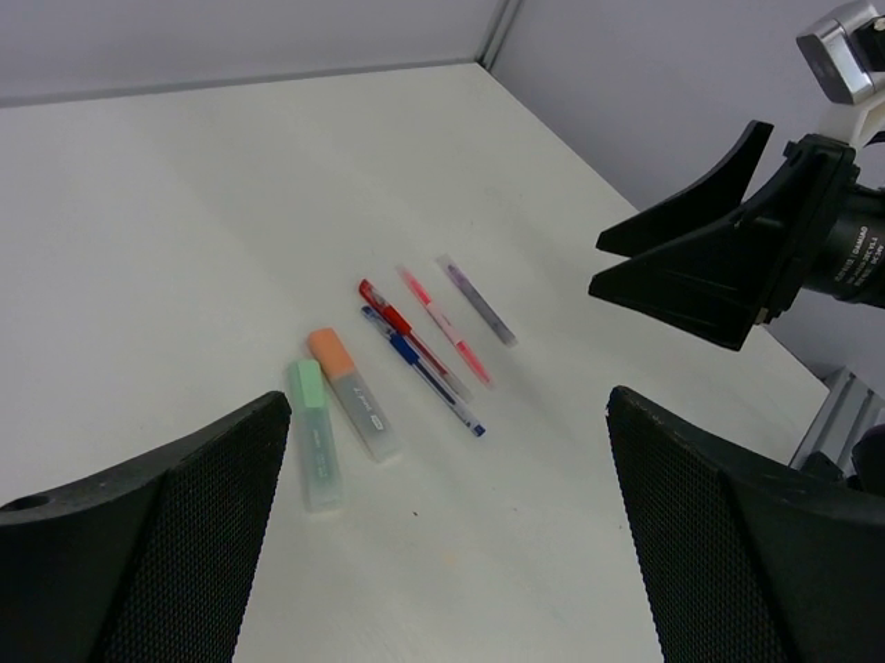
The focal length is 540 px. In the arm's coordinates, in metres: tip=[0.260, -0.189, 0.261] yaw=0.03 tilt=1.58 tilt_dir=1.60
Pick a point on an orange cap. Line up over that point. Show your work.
Orange cap: pixel (324, 344)
Where the gripper would land: (308, 614)
Gap right in the image ~ -0.021 m (measured in the arm's xy plane; from this camera angle, the point appears right of the landing spot)
Gap up in the image ~ 0.190 m
Image right, in the arm's axes = (cos(yaw), sin(yaw)) = (cos(0.03), sin(0.03)) = (1.000, 0.030)
Image up, in the arm's axes = (-sin(yaw), cos(yaw)) = (-0.030, 1.000)
Move = gap right * image right + gap up * image up = -0.021 * (1.000, 0.030) + 0.190 * (-0.030, 1.000) = (-0.027, 0.189) m
Target = tip + move = (0.260, -0.189) + (-0.027, 0.189) = (0.233, 0.000) m
Distance to move = sqrt((-0.027)**2 + 0.189**2) = 0.191 m
Lined up before moving (within 0.02 m)? 0.191 >= 0.02, so no
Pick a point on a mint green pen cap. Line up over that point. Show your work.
Mint green pen cap: pixel (318, 459)
Where the gripper would land: (308, 614)
Gap right in the image ~ -0.009 m
Gap up in the image ~ 0.100 m
Image right, in the arm's axes = (cos(yaw), sin(yaw)) = (cos(0.03), sin(0.03)) = (1.000, 0.030)
Image up, in the arm's axes = (-sin(yaw), cos(yaw)) = (-0.030, 1.000)
Move = gap right * image right + gap up * image up = -0.009 * (1.000, 0.030) + 0.100 * (-0.030, 1.000) = (-0.012, 0.100) m
Target = tip + move = (0.260, -0.189) + (-0.012, 0.100) = (0.248, -0.089) m
Distance to move = sqrt((-0.012)**2 + 0.100**2) = 0.101 m
Lined up before moving (within 0.02 m)? 0.101 >= 0.02, so no
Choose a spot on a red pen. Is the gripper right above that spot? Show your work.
Red pen: pixel (374, 297)
Where the gripper would land: (308, 614)
Gap right in the image ~ 0.015 m
Gap up in the image ~ 0.261 m
Image right, in the arm's axes = (cos(yaw), sin(yaw)) = (cos(0.03), sin(0.03)) = (1.000, 0.030)
Image up, in the arm's axes = (-sin(yaw), cos(yaw)) = (-0.030, 1.000)
Move = gap right * image right + gap up * image up = 0.015 * (1.000, 0.030) + 0.261 * (-0.030, 1.000) = (0.007, 0.261) m
Target = tip + move = (0.260, -0.189) + (0.007, 0.261) = (0.267, 0.072) m
Distance to move = sqrt(0.007**2 + 0.261**2) = 0.261 m
Lined up (within 0.02 m)? 0.261 >= 0.02, so no
